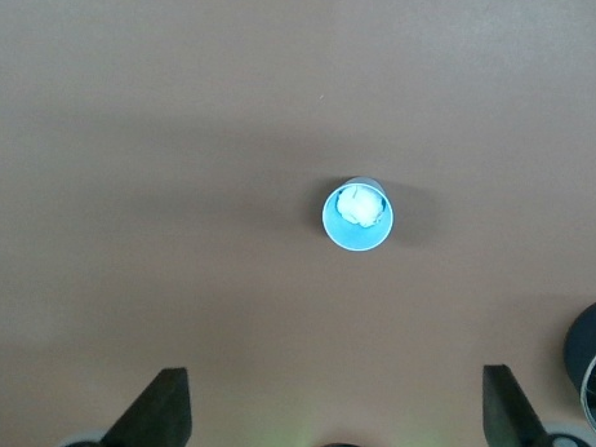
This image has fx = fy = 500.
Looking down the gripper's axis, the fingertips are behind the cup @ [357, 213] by 43.7 cm.
